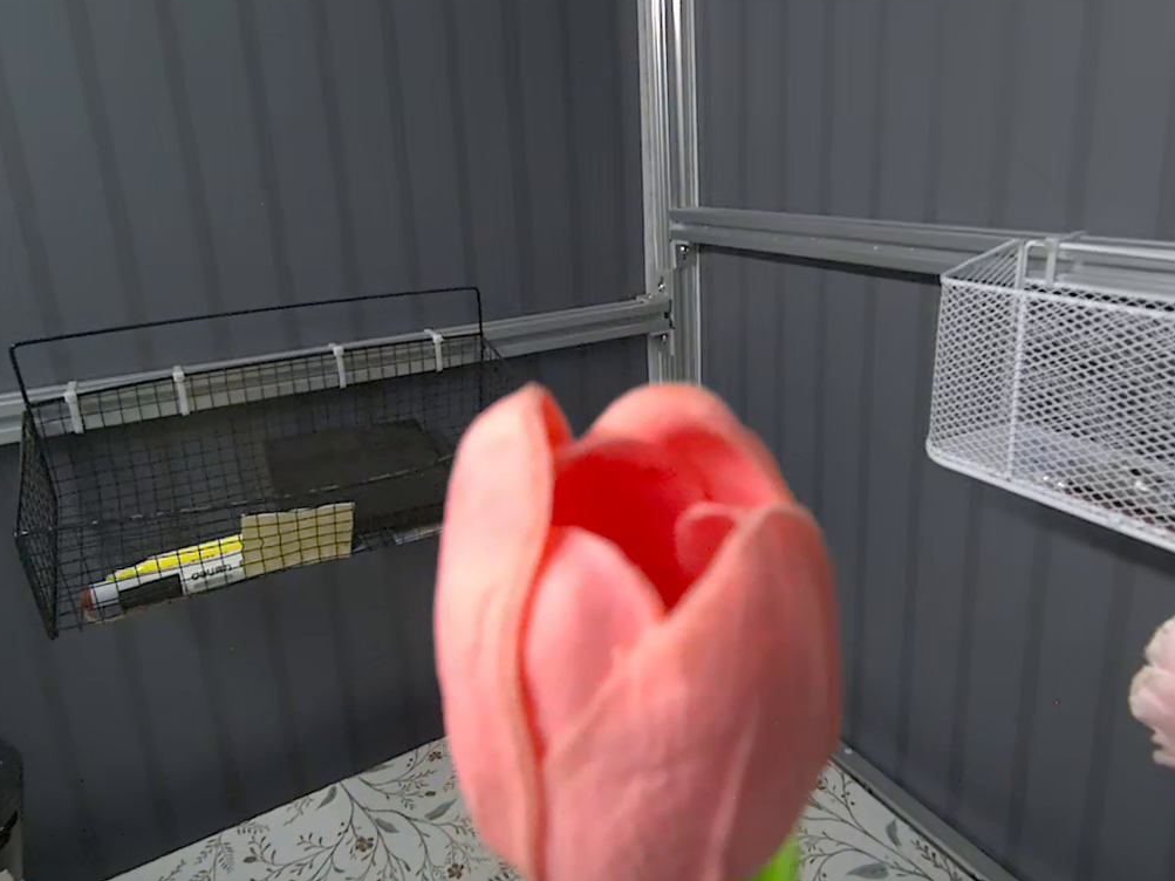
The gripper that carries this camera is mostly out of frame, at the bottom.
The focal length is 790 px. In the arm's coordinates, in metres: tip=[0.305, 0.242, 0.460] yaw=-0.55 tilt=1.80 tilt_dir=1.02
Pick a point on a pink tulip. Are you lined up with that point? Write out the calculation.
Pink tulip: at (681, 719)
Where the gripper would land, going straight down: (648, 841)
Gap right in the picture ~ 0.003 m
Gap up in the picture ~ -0.024 m (measured parallel to the ground, though from here the point appears above the landing spot)
Picture right, in the arm's axes = (cos(yaw), sin(yaw)) = (cos(-0.55), sin(-0.55)) = (0.853, -0.523)
Picture up, in the arm's axes = (-sin(yaw), cos(yaw)) = (0.523, 0.853)
Move = gap right * picture right + gap up * picture up = 0.003 * (0.853, -0.523) + (-0.024) * (0.523, 0.853) = (-0.010, -0.022) m
Goal = tip + move = (0.305, 0.242) + (-0.010, -0.022) = (0.295, 0.220) m
Length of the move = sqrt((-0.010)**2 + (-0.022)**2) = 0.024 m
Lined up (within 0.02 m)? 0.024 >= 0.02, so no
